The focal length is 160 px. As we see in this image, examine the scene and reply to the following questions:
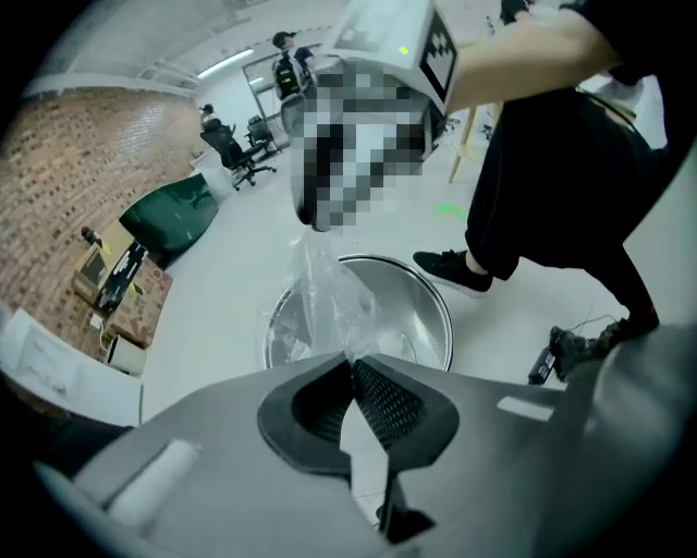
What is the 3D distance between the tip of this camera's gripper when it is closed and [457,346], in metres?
0.45

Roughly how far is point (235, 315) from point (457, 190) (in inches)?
54.89

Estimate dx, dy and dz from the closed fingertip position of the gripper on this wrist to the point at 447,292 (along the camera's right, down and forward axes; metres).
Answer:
(0.313, 0.012, 0.392)

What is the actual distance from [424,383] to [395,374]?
1.6cm

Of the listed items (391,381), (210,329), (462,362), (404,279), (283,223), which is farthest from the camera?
(283,223)

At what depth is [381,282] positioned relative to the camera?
272 mm

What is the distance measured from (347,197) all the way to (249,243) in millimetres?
1069

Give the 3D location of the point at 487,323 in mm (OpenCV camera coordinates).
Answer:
(423, 155, 412)

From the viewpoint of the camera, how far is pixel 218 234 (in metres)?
1.21

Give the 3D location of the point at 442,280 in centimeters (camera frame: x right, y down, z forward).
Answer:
(30.6, 2.5, 50.7)

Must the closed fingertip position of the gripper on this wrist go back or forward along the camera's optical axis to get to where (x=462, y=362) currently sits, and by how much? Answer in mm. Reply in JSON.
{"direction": "forward", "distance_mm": 262}

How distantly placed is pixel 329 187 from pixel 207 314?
3.067 ft

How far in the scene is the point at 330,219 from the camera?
0.440 ft

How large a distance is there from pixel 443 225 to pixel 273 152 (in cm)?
467.3

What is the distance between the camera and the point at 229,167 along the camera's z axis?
5.740 ft

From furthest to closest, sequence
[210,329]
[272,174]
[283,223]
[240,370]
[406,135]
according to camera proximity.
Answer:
[272,174], [283,223], [210,329], [240,370], [406,135]

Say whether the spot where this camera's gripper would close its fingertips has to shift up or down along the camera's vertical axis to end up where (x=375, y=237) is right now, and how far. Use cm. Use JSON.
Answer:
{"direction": "up", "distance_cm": 21.9}

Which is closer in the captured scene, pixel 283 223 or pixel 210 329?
pixel 210 329

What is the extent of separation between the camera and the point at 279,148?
11.397 feet

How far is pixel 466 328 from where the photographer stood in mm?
421

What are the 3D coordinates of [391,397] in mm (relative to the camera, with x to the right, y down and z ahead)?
(21, 65, 73)

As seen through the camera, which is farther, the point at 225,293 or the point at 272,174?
the point at 272,174

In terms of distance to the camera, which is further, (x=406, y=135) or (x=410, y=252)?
(x=410, y=252)

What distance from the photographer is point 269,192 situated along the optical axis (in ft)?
4.96

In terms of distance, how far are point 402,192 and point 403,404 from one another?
1.08m

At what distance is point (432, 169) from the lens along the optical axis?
1.09 m

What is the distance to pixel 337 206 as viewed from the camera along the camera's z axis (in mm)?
129
